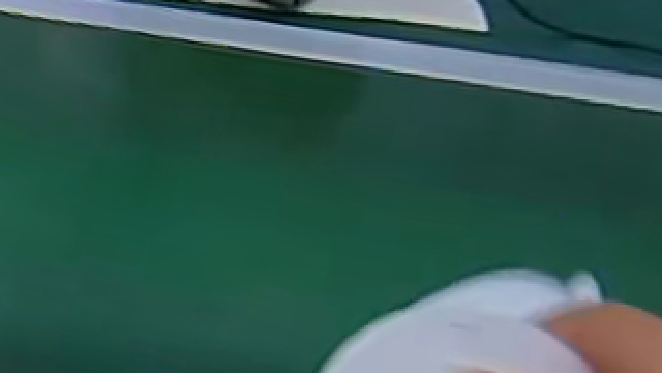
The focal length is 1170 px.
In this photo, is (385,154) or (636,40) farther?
(385,154)

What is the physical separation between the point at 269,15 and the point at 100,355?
76.6cm

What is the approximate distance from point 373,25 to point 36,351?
833mm

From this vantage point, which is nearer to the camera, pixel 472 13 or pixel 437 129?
pixel 472 13

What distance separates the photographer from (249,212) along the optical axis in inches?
54.10

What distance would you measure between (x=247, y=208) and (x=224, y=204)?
0.029 m

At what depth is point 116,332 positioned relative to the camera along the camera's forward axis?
1.468 metres

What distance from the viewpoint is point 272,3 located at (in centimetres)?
82.3

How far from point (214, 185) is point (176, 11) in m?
0.569

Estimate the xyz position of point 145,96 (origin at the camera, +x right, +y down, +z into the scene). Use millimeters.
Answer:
(-217, -106, 1364)

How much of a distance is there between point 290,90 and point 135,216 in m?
0.256

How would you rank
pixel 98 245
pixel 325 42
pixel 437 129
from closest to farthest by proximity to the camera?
pixel 325 42
pixel 437 129
pixel 98 245

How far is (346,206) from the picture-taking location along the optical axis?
4.331 feet

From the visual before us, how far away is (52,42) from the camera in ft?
4.515

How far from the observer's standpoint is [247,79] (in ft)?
4.425

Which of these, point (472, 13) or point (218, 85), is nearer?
point (472, 13)

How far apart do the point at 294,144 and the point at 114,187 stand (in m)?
0.241

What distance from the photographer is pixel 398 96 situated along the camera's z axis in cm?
126.9

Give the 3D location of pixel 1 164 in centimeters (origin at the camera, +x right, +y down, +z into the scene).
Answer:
(-41.2, -2.6, 142.9)

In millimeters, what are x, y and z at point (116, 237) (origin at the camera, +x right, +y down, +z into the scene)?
(-262, 63, 1426)

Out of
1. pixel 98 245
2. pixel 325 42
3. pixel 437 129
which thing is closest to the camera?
pixel 325 42

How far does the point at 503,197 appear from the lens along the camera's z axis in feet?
4.303

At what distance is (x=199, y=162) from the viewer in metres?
1.382
